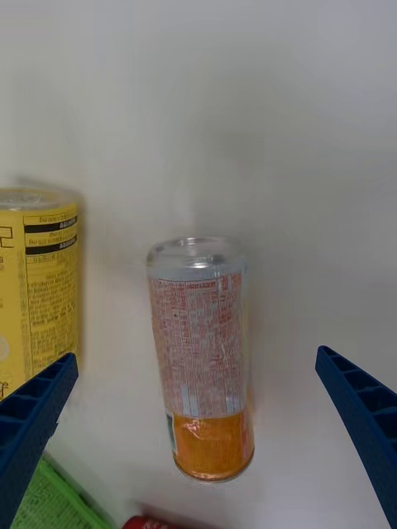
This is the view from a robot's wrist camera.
Question: Range to the orange can at (198, 302)?
Answer: roughly 5.9 in

Question: How wide does the hand have to open to take the orange can at (198, 302)?
Answer: roughly 1.9 in

